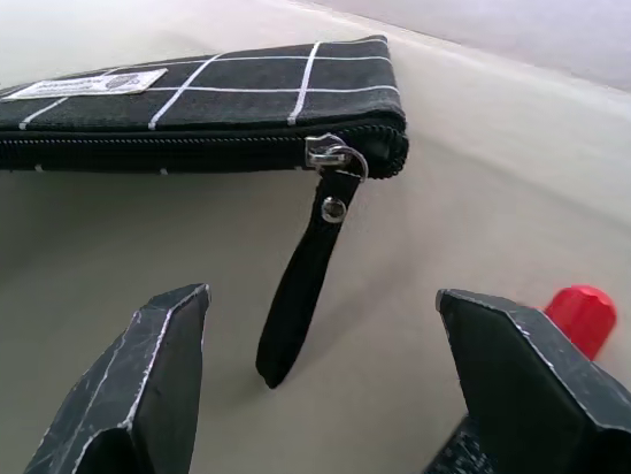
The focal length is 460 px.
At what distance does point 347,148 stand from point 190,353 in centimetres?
6.5

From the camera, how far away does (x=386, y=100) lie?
0.132 meters

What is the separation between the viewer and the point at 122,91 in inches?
6.35

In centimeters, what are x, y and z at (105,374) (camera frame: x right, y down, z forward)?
(-2.9, 1.9, 6.1)

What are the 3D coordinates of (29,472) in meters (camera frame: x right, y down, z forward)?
(-0.035, 0.029, 0.052)

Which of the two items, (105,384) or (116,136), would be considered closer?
(105,384)

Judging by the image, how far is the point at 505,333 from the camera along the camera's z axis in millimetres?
75

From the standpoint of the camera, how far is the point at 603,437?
58 millimetres

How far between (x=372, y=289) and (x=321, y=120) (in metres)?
0.056

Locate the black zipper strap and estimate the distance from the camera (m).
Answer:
[307, 285], 0.124 m

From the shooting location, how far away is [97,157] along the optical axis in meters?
0.131

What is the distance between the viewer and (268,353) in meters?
0.129

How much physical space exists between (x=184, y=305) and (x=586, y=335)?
0.107m

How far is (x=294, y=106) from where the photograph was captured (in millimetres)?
130

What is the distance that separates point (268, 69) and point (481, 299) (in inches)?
4.77

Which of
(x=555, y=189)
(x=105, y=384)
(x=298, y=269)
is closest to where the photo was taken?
(x=105, y=384)

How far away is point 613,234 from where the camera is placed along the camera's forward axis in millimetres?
151

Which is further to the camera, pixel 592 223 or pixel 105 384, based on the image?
pixel 592 223
